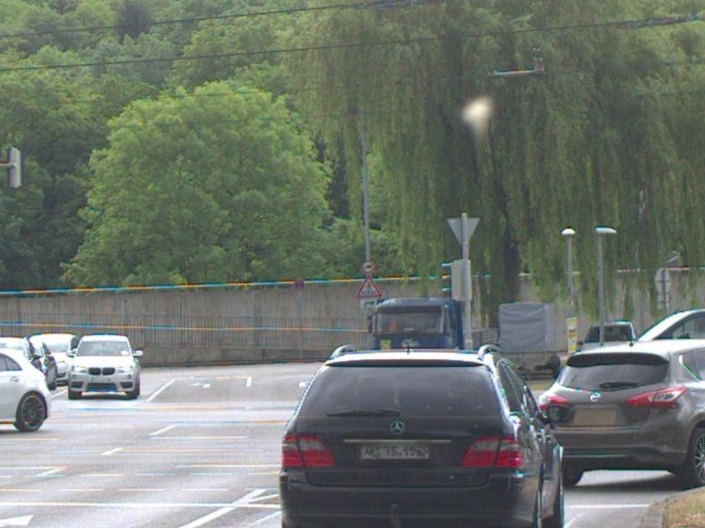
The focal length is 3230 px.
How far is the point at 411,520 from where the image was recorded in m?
21.5

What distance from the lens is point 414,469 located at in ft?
70.8

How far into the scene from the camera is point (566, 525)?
990 inches

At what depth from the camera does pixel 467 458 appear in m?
21.4

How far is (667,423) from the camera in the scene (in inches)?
1297

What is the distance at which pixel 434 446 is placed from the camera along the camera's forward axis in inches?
847

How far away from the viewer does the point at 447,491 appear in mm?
21595

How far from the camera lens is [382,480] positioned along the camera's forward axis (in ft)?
70.9
